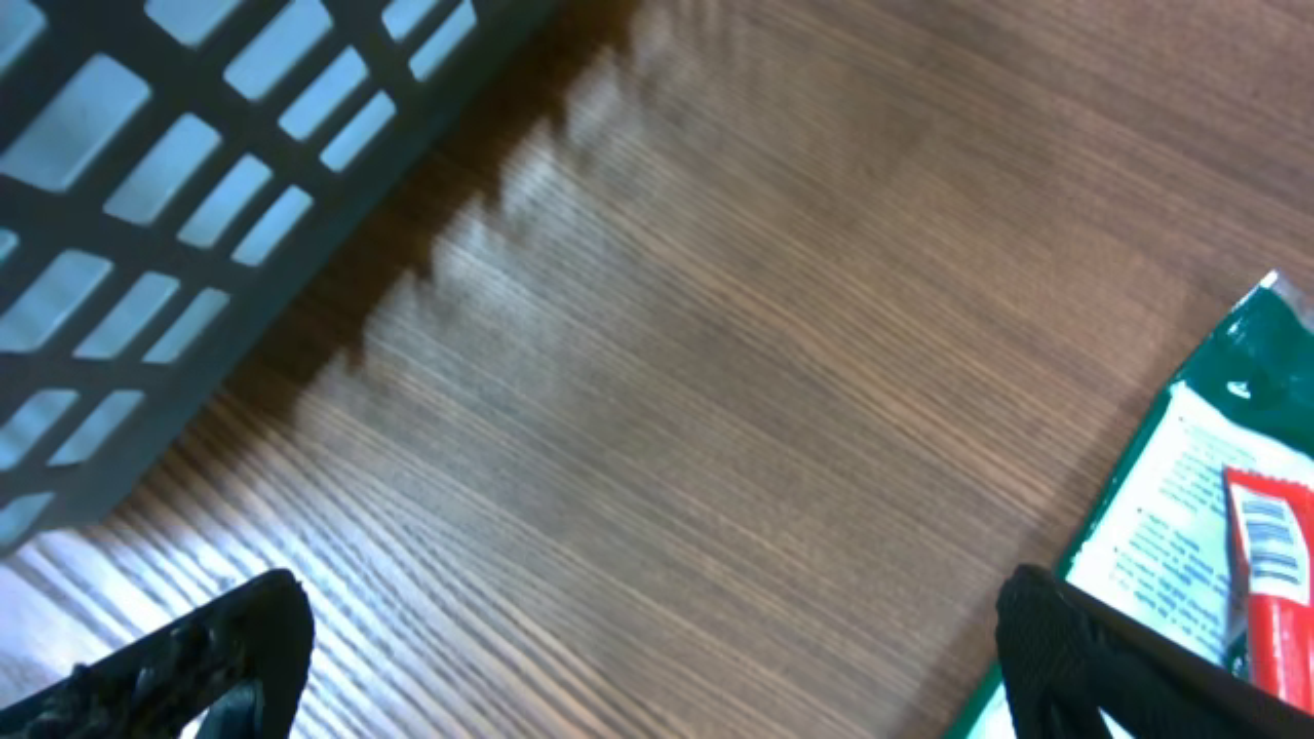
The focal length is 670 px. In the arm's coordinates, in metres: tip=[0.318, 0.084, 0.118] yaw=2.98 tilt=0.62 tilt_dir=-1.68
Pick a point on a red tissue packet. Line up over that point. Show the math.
Red tissue packet: at (1269, 503)
Going straight down, the gripper lands at: (670, 532)
Offset right in the image ≈ 0.183 m
Offset up in the image ≈ 0.012 m
Image right, in the arm's axes = (cos(yaw), sin(yaw)) = (cos(2.98), sin(2.98)) = (-0.987, 0.161)
Image up, in the arm's axes = (-sin(yaw), cos(yaw)) = (-0.161, -0.987)
Move = offset right × image right + offset up × image up = 0.183 × (-0.987, 0.161) + 0.012 × (-0.161, -0.987) = (-0.183, 0.018) m
Target = tip + move = (0.318, 0.084) + (-0.183, 0.018) = (0.135, 0.102) m
Length of the move = √((-0.183)² + 0.018²) = 0.184 m
Lined up before the move (within 0.02 m)? 0.184 ≥ 0.02, so no
